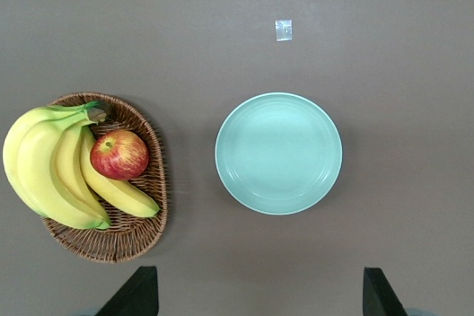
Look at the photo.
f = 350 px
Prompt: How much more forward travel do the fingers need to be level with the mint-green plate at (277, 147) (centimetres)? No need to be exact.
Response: 40 cm.

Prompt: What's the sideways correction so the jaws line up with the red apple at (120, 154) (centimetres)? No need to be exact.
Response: Just about 22 cm left.

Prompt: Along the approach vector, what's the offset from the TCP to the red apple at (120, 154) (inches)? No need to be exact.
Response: 13 in.

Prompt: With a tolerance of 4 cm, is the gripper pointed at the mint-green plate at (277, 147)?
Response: Yes

